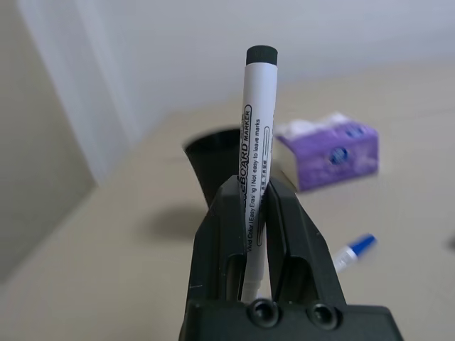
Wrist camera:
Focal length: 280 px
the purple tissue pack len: 14.3 centimeters
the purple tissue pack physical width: 8.3 centimeters
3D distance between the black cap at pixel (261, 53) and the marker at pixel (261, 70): 0.6 centimeters
